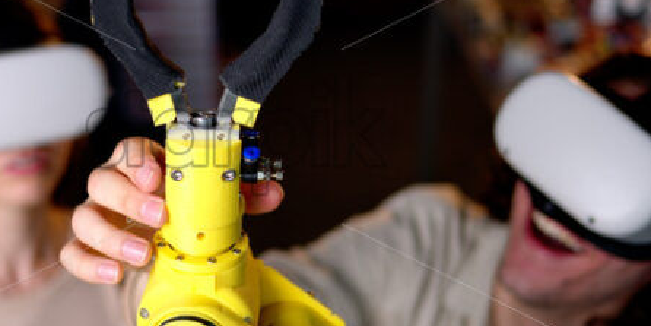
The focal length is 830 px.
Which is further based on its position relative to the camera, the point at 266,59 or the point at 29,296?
the point at 29,296

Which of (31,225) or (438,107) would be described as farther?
(438,107)

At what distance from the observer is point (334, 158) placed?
884 mm

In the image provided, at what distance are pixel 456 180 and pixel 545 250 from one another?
6.21ft

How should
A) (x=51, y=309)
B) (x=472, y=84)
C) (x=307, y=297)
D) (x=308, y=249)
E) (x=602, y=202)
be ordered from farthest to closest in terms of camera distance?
(x=472, y=84)
(x=308, y=249)
(x=51, y=309)
(x=602, y=202)
(x=307, y=297)

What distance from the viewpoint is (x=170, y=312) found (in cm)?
53

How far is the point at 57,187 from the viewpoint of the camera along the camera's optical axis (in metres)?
1.05

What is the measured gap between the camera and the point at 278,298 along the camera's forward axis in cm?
63

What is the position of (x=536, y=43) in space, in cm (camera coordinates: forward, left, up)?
(217, -53, 31)

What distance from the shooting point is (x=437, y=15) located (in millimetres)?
2915

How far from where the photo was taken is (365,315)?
1.26 m

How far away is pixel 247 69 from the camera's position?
509 millimetres

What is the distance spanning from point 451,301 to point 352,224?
0.22 m

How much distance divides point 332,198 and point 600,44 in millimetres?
1288

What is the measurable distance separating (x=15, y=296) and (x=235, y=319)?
59cm

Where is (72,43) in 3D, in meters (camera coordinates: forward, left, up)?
(0.99, 0.31, 0.15)

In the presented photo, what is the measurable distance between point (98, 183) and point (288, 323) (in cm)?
19

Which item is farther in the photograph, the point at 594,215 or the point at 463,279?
the point at 463,279

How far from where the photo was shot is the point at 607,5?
222 centimetres

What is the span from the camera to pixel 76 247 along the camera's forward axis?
67 cm

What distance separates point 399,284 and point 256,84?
84cm

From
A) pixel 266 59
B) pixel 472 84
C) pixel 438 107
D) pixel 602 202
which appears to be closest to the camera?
pixel 266 59

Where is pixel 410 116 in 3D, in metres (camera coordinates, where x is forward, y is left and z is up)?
(3.27, -0.33, 0.18)
